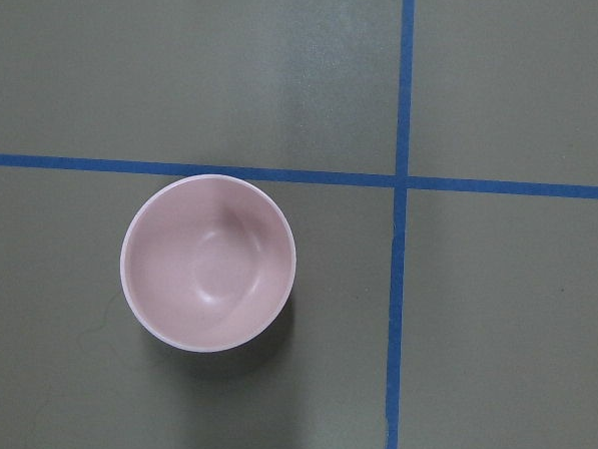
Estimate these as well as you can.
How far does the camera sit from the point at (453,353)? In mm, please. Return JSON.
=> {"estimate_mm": 363}
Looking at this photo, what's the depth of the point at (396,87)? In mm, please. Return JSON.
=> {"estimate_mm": 392}
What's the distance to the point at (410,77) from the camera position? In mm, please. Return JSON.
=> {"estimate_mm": 393}
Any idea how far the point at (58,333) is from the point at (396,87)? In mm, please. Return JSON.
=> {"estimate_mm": 346}
